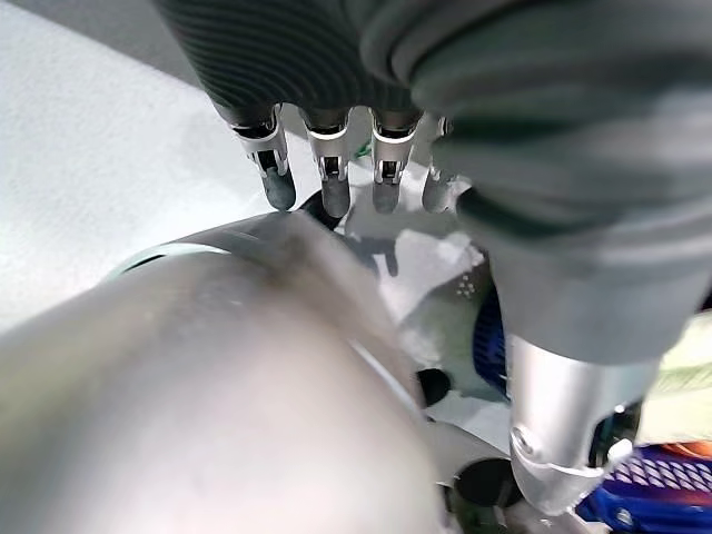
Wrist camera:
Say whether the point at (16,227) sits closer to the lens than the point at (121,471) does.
no
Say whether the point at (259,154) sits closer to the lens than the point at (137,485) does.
no
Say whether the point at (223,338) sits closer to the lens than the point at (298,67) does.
no
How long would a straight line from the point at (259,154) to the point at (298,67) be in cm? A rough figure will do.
around 7 centimeters
